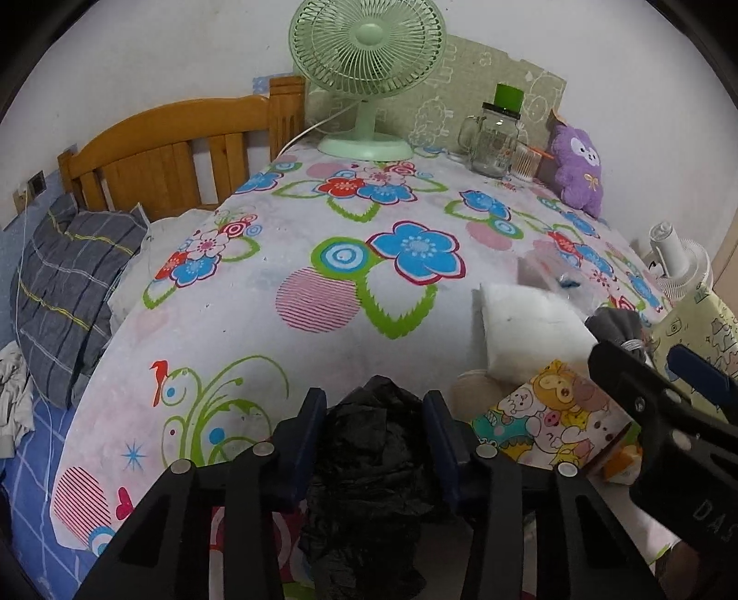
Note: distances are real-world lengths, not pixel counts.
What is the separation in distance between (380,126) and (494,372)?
0.574 meters

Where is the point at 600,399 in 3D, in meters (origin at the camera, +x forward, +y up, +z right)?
(0.098, -0.036, 0.107)

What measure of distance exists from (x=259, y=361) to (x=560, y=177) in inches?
24.77

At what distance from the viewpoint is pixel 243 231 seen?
9.03 inches

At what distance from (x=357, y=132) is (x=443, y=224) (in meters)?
0.288

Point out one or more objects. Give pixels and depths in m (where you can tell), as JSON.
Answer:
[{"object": "desk", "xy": [322, 332], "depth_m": 0.167}, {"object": "cartoon-printed pack", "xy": [548, 415]}, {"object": "bunched bag", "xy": [369, 465], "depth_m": 0.089}, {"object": "white padded pack", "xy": [529, 328], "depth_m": 0.145}]

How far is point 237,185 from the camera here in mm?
576

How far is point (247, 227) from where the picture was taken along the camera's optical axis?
234 mm

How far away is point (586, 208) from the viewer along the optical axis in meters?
0.438

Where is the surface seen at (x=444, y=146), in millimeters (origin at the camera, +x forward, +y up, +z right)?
(525, 389, 159)

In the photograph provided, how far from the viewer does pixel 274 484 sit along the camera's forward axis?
0.065 metres

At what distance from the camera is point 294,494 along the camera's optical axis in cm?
6.4

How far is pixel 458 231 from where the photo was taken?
269 mm

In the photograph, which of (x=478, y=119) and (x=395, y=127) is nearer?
(x=478, y=119)

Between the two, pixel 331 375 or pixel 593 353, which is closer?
pixel 593 353

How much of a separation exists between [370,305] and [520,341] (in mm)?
97

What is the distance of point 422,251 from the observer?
23.3 centimetres

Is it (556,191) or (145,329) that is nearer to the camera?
(145,329)
